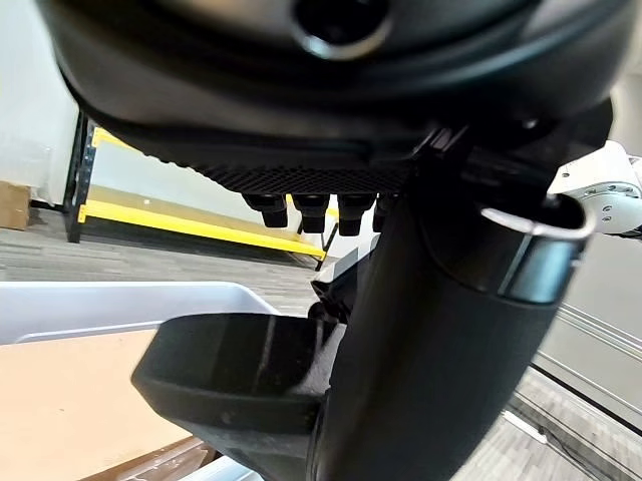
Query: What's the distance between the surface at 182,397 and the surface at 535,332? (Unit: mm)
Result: 119 mm
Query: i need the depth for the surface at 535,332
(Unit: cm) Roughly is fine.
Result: 6 cm
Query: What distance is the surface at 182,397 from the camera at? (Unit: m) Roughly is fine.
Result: 0.12 m
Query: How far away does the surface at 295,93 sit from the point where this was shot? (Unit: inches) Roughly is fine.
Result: 2 in
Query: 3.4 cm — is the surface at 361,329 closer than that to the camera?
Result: No
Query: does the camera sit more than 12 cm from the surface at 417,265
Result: No
